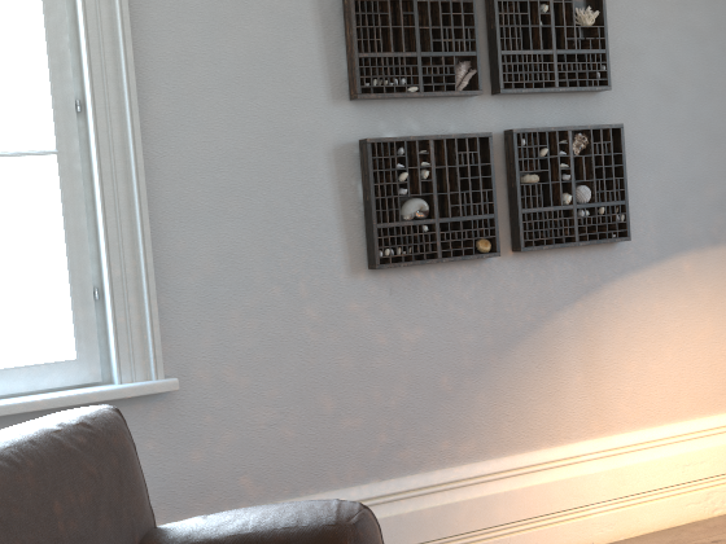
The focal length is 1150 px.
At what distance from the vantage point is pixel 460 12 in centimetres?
377

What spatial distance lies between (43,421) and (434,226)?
164 cm

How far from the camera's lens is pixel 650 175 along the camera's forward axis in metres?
4.19

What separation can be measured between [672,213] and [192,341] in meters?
1.88

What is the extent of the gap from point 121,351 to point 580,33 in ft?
6.30

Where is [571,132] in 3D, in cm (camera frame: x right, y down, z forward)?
(71, -48, 394)

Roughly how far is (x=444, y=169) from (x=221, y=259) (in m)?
0.80

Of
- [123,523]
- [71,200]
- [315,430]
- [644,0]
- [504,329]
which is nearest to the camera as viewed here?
[123,523]

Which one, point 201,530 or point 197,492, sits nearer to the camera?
point 201,530

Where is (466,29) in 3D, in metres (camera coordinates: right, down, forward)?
(0.34, -0.81, 3.80)

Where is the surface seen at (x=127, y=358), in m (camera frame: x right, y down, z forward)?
(-0.68, 0.25, 3.31)

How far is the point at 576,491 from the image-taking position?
13.0 ft

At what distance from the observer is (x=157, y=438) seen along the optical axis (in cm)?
335

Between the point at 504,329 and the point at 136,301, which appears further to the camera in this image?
the point at 504,329

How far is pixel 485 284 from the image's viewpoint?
3863mm

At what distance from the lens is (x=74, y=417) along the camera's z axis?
2494mm

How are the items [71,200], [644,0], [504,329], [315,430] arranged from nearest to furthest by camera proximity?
[71,200] → [315,430] → [504,329] → [644,0]

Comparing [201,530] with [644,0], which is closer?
[201,530]

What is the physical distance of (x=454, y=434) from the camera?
12.5ft

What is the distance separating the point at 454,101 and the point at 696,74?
107cm

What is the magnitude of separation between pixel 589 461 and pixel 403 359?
805 mm

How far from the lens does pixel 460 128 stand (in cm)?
384

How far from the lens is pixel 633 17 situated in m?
4.17
